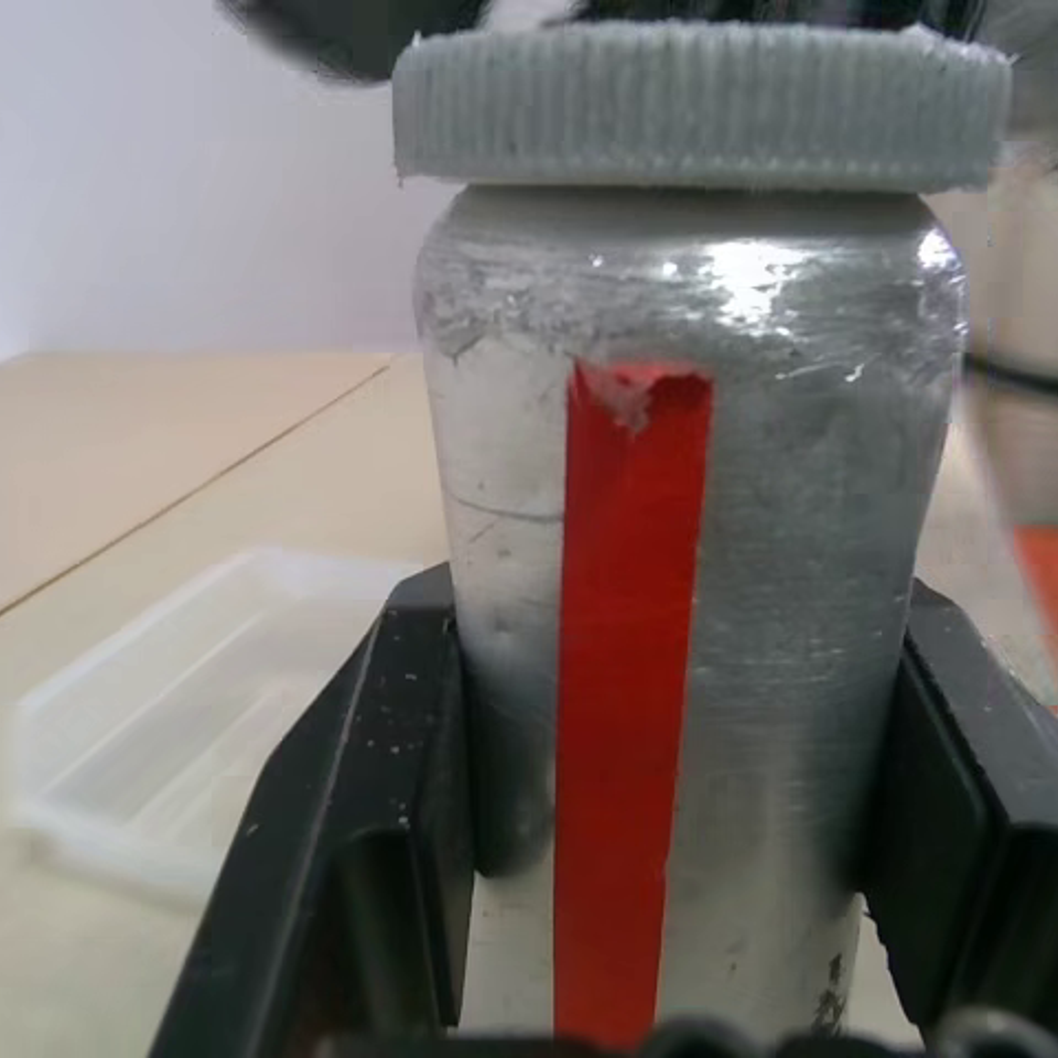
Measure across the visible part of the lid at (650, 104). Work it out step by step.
True span ≈ 4.4 cm
Edge pixels: (395, 99), (1005, 111)
Apparent span = √((1005 - 395)² + (111 - 99)²) = 610 px
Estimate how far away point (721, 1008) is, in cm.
7.7
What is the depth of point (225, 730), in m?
0.227
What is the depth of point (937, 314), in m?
0.061
